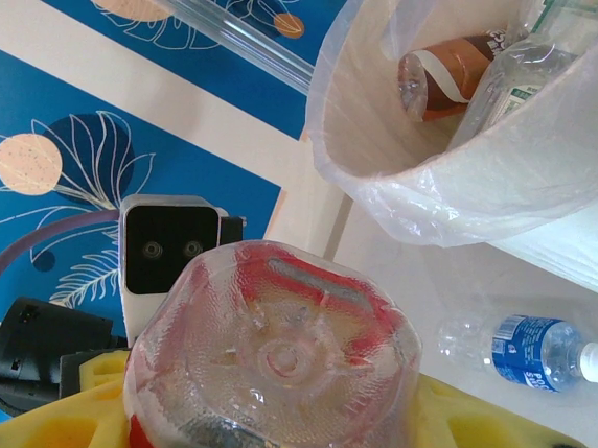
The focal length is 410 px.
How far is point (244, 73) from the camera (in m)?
0.816
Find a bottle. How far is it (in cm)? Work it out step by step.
Pixel: (536, 352)
Endpoints: (517, 382), (524, 316)
Size in the image = √((524 - 517)² + (382 - 316)²) = 66 px
Physical size ≈ 6.0 cm
Depth = focal length · physical size / size in the image = 410 · 6.0 / 66 = 37.3 cm
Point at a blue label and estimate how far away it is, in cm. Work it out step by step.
Pixel: (519, 338)
Endpoints: (522, 383), (528, 316)
Size in the image = √((528 - 522)² + (383 - 316)²) = 67 px
Physical size ≈ 5.9 cm
Depth = focal length · physical size / size in the image = 410 · 5.9 / 67 = 36.1 cm
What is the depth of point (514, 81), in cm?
25.3
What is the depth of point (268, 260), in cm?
8.7
